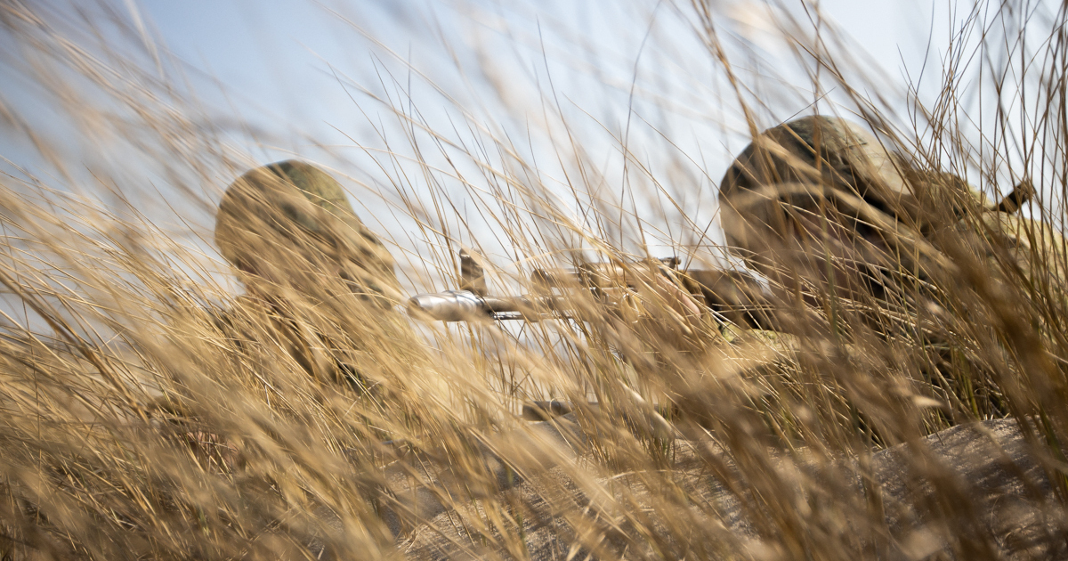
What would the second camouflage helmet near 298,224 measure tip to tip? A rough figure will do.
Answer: 27 centimetres
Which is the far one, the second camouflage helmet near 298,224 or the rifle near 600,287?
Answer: the second camouflage helmet
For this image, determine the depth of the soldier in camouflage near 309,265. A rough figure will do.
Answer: 99 centimetres
